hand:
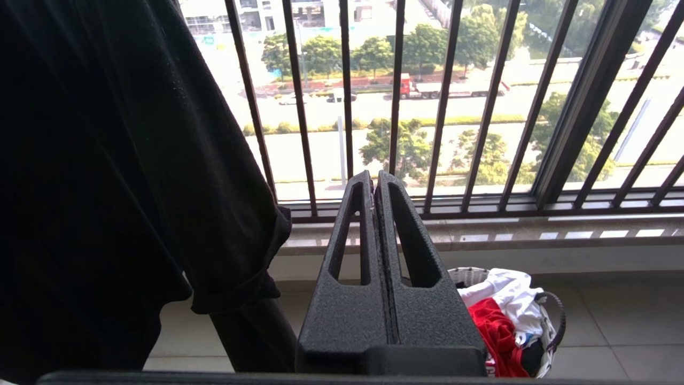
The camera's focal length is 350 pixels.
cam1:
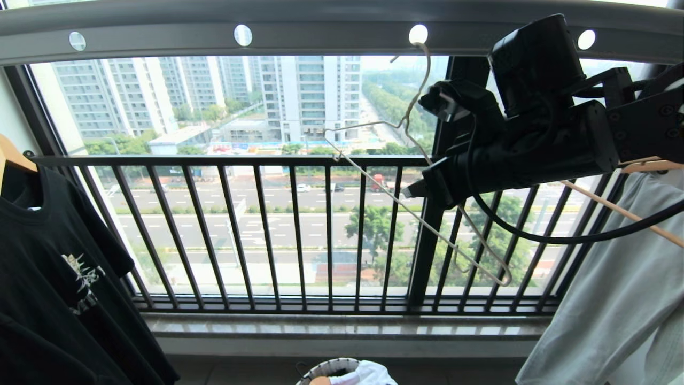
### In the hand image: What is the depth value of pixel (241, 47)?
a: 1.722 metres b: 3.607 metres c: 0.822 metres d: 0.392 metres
c

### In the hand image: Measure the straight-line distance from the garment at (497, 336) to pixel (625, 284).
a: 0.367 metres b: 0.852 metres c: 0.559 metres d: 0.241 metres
b

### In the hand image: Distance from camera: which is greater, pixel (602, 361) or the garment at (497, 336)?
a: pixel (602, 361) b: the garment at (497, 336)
a

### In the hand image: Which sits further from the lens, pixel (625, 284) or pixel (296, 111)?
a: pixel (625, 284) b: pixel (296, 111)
a

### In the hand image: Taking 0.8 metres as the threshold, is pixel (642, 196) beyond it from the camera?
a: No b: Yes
b

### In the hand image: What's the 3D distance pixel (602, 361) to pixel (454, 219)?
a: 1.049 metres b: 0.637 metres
b

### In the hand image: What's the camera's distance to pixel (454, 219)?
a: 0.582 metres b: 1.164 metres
b

